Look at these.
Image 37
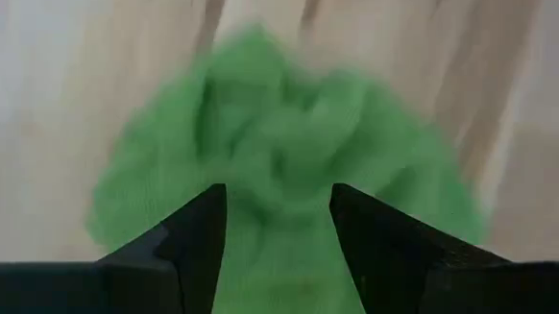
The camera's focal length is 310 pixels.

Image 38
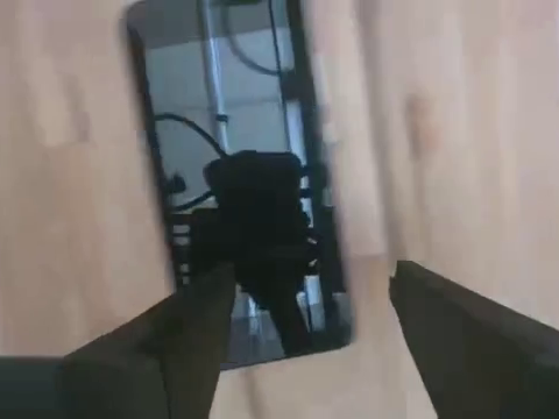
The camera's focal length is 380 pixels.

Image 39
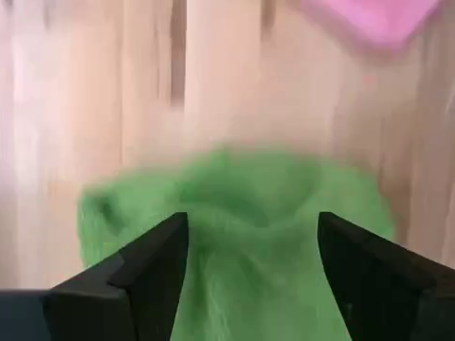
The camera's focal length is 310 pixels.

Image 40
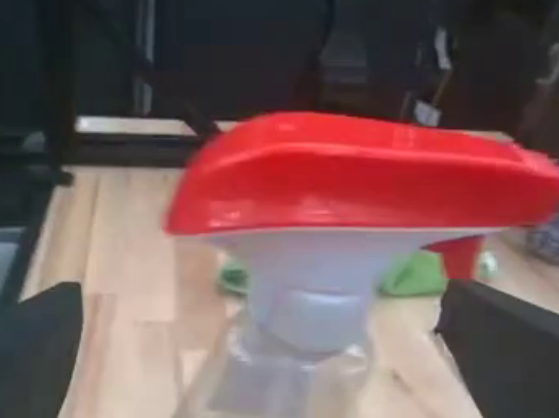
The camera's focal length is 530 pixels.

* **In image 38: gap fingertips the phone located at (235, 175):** 0.058 m
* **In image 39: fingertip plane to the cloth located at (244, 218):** 0.071 m
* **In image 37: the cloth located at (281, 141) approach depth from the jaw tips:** 0.069 m
